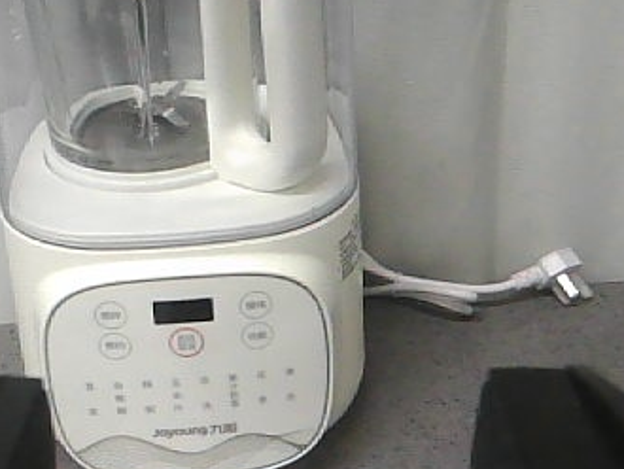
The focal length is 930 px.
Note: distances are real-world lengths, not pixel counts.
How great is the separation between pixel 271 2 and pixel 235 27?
0.129ft

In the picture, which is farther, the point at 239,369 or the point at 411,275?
the point at 411,275

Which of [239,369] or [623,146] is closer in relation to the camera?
[239,369]

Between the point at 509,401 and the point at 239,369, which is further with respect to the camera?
the point at 239,369

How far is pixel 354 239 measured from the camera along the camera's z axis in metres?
0.512

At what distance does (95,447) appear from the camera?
1.664 ft

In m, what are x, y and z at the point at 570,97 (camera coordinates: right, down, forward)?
(0.178, -0.095, 0.654)

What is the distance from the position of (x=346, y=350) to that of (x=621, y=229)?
279 mm

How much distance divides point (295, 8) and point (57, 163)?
0.166 meters

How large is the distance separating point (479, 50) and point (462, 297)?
0.174 m

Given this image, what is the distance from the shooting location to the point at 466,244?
2.293 ft

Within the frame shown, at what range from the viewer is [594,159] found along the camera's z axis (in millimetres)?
673

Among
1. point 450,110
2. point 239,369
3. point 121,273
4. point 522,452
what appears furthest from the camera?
point 450,110

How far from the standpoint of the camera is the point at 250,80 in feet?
1.597

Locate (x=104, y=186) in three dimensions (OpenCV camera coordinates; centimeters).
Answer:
(-10.8, -2.5, 48.7)

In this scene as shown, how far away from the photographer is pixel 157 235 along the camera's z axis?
1.510 ft

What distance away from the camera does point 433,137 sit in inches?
25.77

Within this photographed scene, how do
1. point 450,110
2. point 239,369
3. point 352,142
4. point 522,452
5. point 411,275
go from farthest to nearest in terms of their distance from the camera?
point 411,275, point 450,110, point 352,142, point 239,369, point 522,452

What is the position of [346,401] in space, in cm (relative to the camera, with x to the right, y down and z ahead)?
(2.0, 9.5, 54.3)

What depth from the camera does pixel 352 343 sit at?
0.528 metres

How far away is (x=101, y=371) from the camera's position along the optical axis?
0.484 m

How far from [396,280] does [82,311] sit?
0.278 meters
